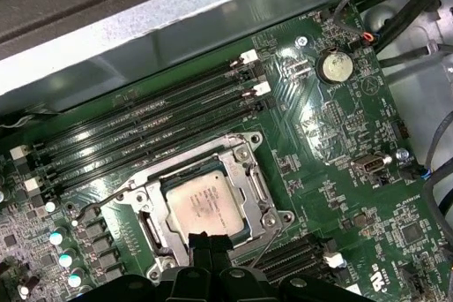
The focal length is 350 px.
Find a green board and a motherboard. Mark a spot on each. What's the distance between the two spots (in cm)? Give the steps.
Green board: at (320, 124), depth ≈ 22.8 cm
Motherboard: at (272, 138), depth ≈ 22.7 cm
Gap across the image ≈ 3.3 cm
Depth gap = 22.8 − 22.7 = 0.1 cm
Distance = √(gap across the image² + depth gap²) = √(3.3² + 0.1²) = 3.3 cm
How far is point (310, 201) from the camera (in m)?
0.228
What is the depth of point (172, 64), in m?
0.213
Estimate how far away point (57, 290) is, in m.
0.221
